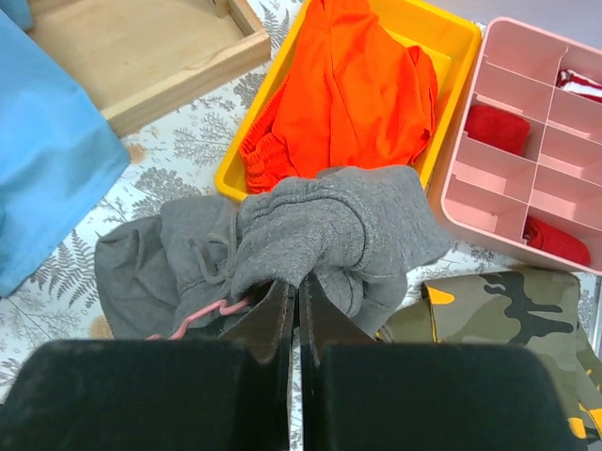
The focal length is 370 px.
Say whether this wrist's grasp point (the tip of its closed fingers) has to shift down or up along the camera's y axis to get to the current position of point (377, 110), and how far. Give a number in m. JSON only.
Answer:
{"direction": "up", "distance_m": 0.172}

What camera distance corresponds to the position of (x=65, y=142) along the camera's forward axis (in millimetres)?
452

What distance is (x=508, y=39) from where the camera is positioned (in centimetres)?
51.3

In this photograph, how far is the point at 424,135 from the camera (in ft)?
1.619

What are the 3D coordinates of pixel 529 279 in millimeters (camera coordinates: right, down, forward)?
(300, 66, 482)

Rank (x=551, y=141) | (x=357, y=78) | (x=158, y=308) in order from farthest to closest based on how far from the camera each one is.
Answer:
(x=551, y=141) > (x=357, y=78) > (x=158, y=308)

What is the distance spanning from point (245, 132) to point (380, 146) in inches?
6.78

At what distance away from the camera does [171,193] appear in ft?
1.659

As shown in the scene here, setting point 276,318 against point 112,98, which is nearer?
point 276,318

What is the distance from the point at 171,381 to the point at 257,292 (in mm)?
112

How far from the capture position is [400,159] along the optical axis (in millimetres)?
488

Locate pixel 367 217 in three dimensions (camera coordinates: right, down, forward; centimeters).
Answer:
(2.8, -0.5, 15.5)

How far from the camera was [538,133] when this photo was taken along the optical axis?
493 mm

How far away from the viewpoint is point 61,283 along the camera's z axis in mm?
474

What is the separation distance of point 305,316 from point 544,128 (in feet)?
1.746

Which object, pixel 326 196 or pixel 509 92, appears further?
pixel 509 92

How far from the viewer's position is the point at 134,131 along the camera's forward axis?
51.4 cm

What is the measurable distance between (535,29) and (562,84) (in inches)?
3.35

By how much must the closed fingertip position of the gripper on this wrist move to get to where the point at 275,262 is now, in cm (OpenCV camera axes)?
(-0.8, -0.8, -1.9)

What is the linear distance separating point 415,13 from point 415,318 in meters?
0.431

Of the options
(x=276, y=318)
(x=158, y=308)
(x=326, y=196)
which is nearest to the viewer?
(x=276, y=318)

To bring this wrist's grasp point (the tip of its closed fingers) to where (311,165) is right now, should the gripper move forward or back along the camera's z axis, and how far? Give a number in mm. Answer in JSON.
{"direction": "forward", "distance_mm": 344}

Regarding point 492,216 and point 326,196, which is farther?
point 492,216

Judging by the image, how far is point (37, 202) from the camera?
1.551ft

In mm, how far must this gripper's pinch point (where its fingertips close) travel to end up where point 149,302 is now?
342

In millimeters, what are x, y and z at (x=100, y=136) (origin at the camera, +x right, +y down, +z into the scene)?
(-256, -118, 465)

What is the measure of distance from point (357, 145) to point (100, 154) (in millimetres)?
335
